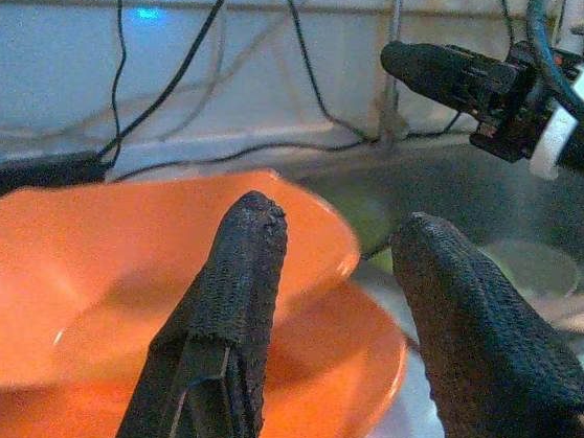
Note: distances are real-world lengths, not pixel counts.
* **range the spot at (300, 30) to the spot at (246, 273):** 54.4 cm
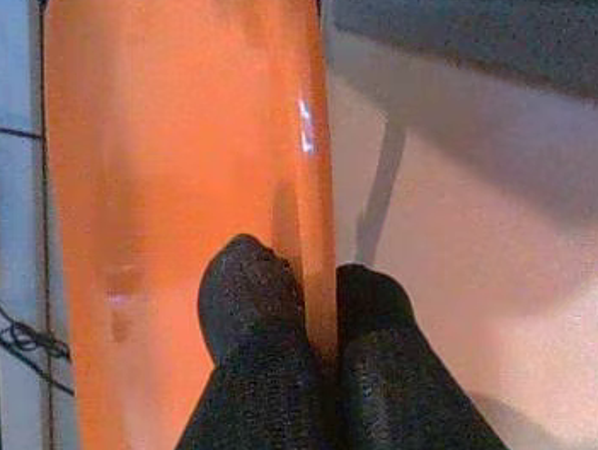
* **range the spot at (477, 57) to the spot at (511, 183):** 5.1 cm
